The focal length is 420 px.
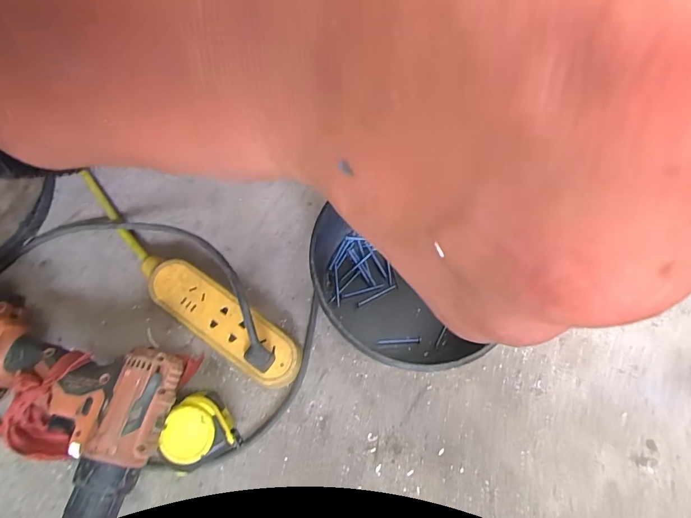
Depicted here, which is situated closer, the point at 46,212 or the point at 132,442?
the point at 132,442

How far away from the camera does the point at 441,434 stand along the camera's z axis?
1.346 feet

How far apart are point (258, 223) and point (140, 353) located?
185mm

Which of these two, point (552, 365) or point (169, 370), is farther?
point (552, 365)

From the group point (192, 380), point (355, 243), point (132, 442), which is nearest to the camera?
point (132, 442)

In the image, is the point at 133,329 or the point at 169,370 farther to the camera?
the point at 133,329

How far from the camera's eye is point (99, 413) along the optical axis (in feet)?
1.097

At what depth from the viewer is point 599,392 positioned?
0.426 metres

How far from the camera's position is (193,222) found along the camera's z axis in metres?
0.470

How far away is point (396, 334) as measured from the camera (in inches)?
17.08

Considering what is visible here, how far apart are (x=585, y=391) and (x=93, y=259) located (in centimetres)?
52.6

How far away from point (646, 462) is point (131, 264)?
1.814 ft

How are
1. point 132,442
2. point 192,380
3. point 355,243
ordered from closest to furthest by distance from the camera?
1. point 132,442
2. point 192,380
3. point 355,243

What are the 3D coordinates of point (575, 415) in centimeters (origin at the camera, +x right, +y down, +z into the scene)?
(22.9, 15.6, 41.8)

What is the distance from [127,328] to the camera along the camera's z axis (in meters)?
0.427

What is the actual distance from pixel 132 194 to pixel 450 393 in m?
0.398

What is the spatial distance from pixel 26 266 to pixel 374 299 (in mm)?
361

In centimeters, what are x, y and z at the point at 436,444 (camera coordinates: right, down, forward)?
(8.8, 18.0, 40.7)

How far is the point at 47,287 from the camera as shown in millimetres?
428

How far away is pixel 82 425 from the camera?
1.105 ft

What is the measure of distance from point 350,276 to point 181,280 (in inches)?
6.73

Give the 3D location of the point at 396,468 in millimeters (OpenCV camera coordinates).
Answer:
(48, 199, 399)

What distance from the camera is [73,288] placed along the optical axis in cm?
42.8
